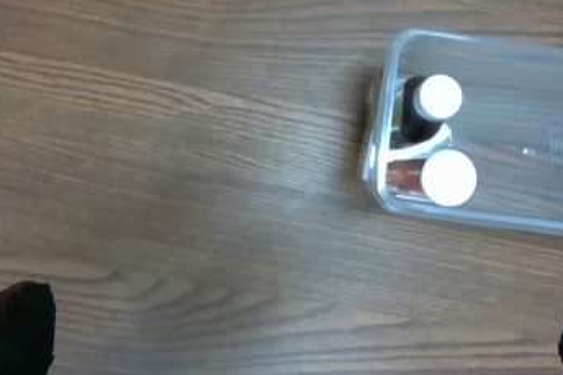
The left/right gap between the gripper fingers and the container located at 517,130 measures 19.3 cm to the right.
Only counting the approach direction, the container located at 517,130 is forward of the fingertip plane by 36.2 cm.
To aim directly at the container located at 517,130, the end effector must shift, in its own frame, down.
